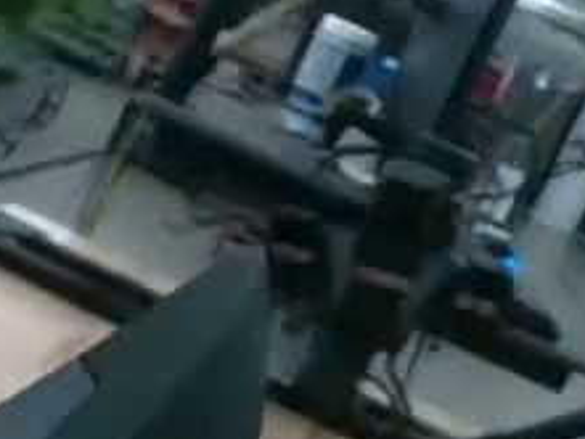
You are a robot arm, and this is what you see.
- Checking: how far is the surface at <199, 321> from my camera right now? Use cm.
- ~8.5 cm
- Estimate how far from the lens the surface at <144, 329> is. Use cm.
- ~8.5 cm
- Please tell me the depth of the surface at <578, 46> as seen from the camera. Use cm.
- ~450.8 cm
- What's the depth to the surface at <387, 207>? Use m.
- ~0.638 m
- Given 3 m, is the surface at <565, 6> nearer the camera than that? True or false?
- False
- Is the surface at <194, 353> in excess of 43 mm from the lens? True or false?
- True
